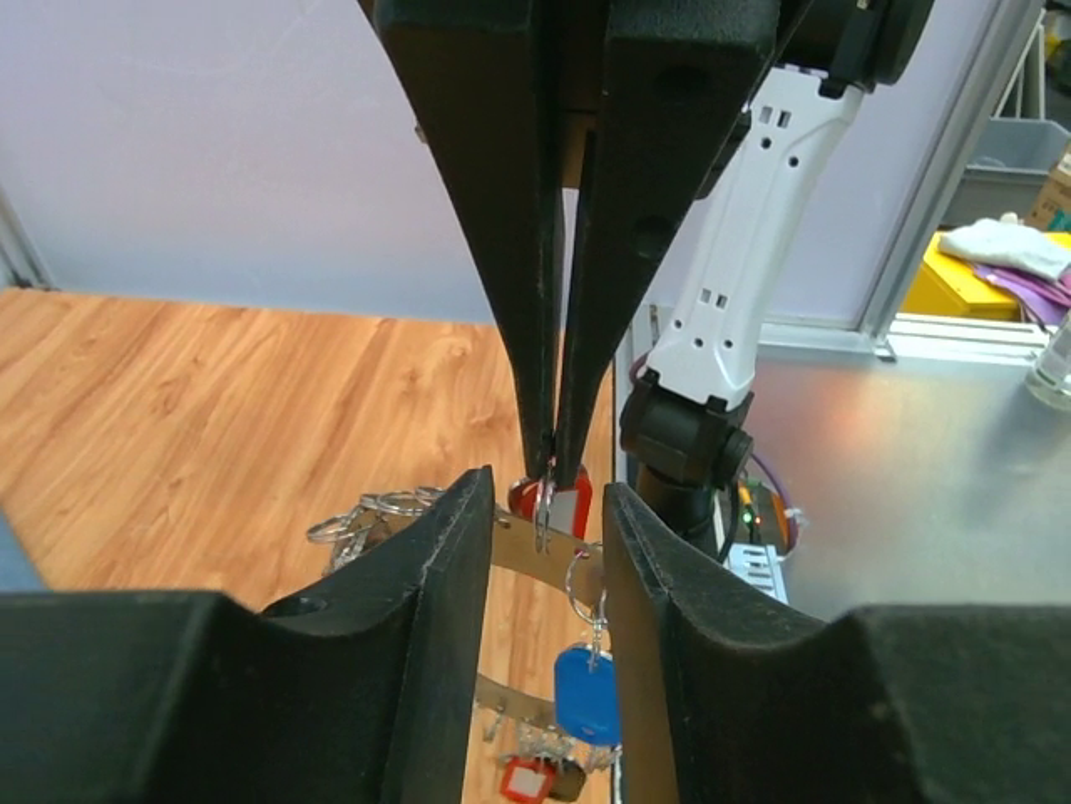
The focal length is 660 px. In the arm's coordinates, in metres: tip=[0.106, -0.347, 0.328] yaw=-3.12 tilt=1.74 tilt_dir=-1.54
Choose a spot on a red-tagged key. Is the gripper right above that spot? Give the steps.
Red-tagged key: pixel (571, 503)
Where the gripper would land: (542, 489)
Offset right in the image ≈ 0.007 m
Offset up in the image ≈ 0.018 m (as if seen from straight overhead; perspective puts the point's pixel below the landing spot)
Image right, in the arm's axes = (cos(yaw), sin(yaw)) = (cos(-3.12), sin(-3.12)) = (-1.000, -0.022)
Image up, in the arm's axes = (-sin(yaw), cos(yaw)) = (0.022, -1.000)
Move = offset right × image right + offset up × image up = 0.007 × (-1.000, -0.022) + 0.018 × (0.022, -1.000) = (-0.007, -0.018) m
Target = tip + move = (0.106, -0.347) + (-0.007, -0.018) = (0.099, -0.365) m
Length of the move = √((-0.007)² + (-0.018)²) = 0.019 m
Lined up (within 0.02 m)? 0.019 < 0.02, so yes
